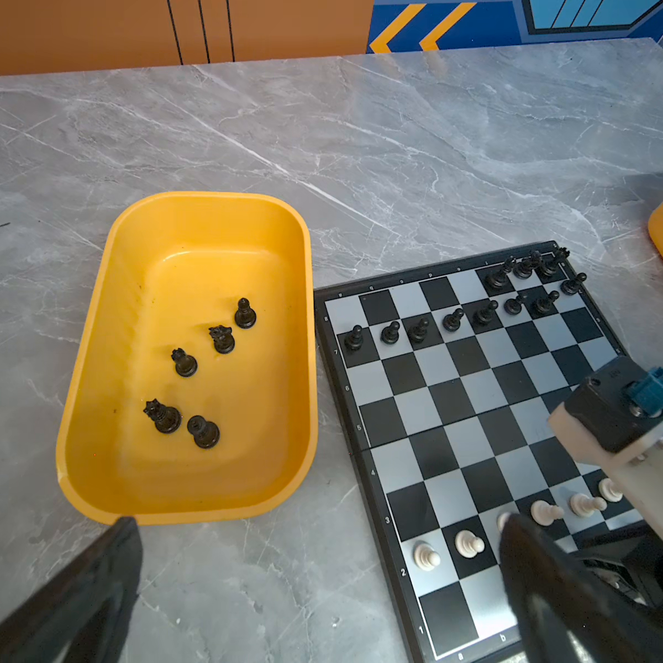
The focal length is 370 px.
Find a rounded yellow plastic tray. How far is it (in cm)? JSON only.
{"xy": [207, 197], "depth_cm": 32.7}
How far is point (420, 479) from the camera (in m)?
0.287
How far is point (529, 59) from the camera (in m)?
0.598
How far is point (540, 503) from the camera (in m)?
0.281
